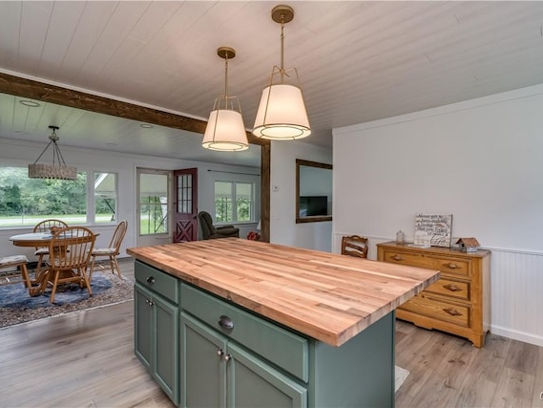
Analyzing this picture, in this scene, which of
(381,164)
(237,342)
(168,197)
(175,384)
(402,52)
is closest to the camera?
(237,342)

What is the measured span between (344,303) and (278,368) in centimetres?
34

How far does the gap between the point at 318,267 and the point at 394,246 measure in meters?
1.84

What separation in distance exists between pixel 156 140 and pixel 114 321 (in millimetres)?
3239

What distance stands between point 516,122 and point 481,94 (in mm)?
416

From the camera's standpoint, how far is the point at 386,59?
7.14ft

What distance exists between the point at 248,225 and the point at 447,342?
21.3 ft

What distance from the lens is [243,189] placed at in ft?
28.3

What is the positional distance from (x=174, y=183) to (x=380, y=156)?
531 cm

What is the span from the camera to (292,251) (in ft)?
6.74

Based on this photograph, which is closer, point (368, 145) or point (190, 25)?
point (190, 25)

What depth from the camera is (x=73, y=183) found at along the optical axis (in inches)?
229

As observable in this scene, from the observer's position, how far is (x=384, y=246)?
3132 millimetres

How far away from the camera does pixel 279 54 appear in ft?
6.97

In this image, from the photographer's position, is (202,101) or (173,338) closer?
(173,338)

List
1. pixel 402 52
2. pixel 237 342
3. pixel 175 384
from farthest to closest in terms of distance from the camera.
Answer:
pixel 402 52, pixel 175 384, pixel 237 342

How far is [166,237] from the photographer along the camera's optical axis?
728 cm

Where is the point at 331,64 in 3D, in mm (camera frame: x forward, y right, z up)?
(2258, 475, 1099)

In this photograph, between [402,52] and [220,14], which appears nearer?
[220,14]

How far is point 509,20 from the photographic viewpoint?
169cm

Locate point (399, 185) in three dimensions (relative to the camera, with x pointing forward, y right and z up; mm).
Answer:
(3529, 1581, 223)

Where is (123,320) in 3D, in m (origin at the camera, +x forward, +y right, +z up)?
(3.03, -1.56, -1.23)

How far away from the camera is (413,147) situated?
11.1 feet
